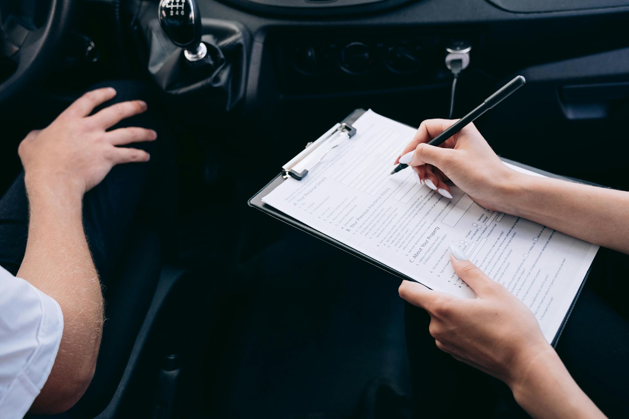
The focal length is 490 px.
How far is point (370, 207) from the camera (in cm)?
47.0
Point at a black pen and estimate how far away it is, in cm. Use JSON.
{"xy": [473, 114], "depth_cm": 46.0}
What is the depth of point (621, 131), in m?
0.614
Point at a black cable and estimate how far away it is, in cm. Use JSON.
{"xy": [455, 73], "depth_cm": 62.8}
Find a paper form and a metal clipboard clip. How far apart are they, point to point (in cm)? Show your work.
Paper form: at (431, 225), depth ≈ 45.5 cm
Metal clipboard clip: at (311, 149), depth ≈ 51.2 cm
Gap in the image plane ≈ 13.7 cm
Depth gap = 51.2 − 45.5 = 5.7 cm
Total distance = √(gap in the image plane² + depth gap²) = √(13.7² + 5.7²) = 14.8 cm
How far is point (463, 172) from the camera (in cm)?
45.6
